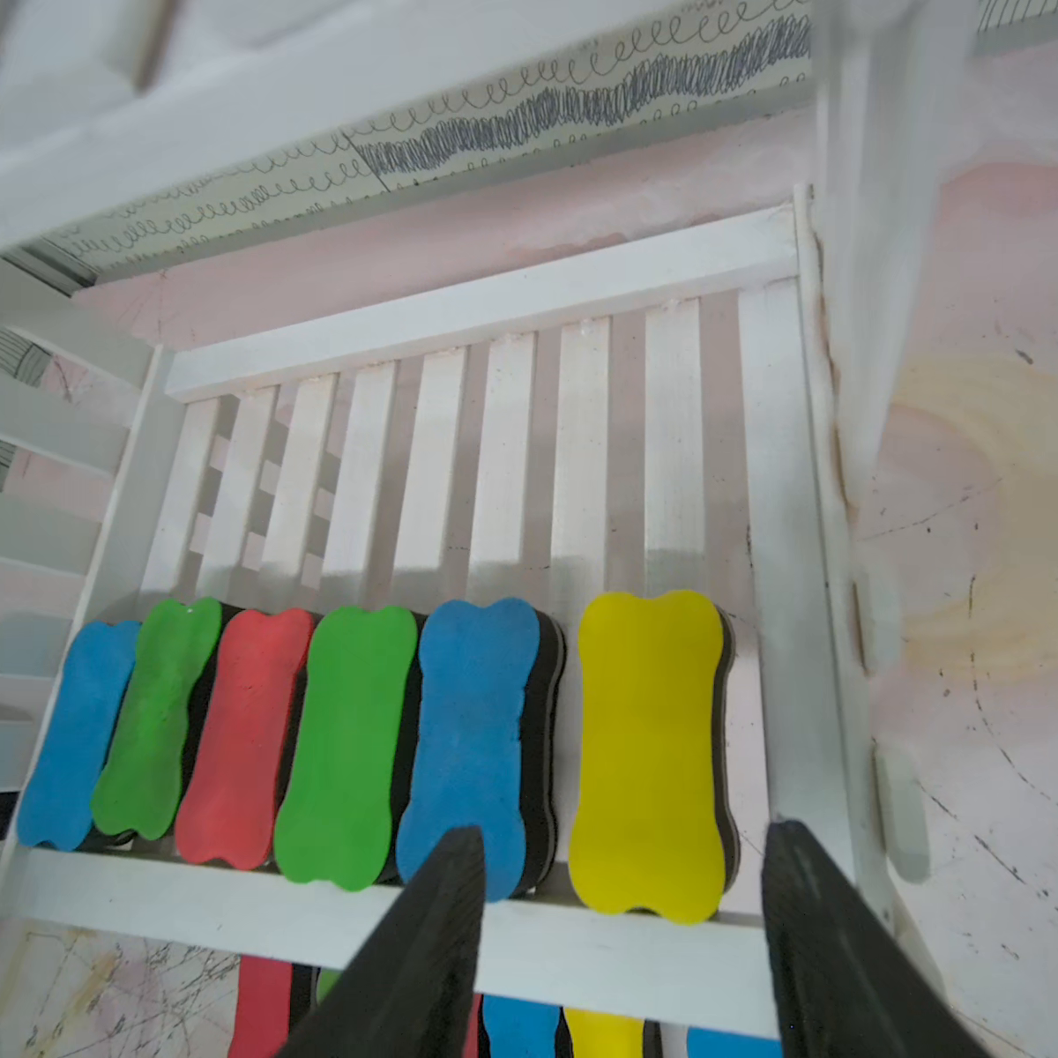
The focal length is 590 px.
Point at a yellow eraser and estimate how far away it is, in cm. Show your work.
Position in the image: (649, 733)
Edges: (582, 753), (724, 759)
Apparent size = sqrt((724 - 582)^2 + (759 - 753)^2) = 142 px
Real size ≈ 3.5 cm
Depth = focal length * real size / apparent size = 590 * 3.5 / 142 = 14.5 cm
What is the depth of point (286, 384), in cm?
25.4
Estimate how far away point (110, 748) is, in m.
0.20
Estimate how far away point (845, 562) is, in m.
0.15
